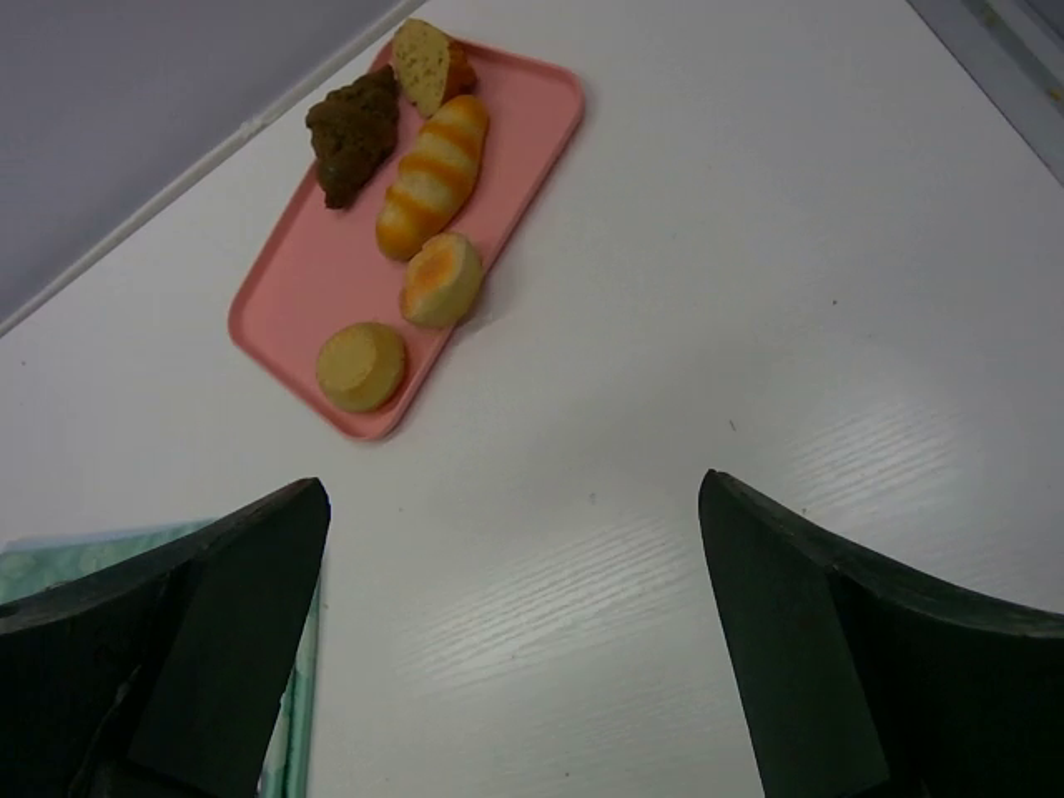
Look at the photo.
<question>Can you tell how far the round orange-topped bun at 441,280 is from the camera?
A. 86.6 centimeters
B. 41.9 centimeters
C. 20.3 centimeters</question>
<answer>B</answer>
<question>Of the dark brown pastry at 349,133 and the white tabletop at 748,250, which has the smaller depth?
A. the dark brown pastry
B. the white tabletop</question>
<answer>B</answer>
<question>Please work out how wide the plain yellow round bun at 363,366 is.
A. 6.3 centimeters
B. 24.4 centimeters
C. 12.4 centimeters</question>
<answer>A</answer>
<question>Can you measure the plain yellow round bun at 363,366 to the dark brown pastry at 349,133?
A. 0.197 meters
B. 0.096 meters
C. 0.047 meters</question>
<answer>A</answer>
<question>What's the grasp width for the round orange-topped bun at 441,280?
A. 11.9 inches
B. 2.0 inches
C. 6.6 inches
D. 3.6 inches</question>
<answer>B</answer>
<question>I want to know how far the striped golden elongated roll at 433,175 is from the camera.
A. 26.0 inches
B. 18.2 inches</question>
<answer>B</answer>
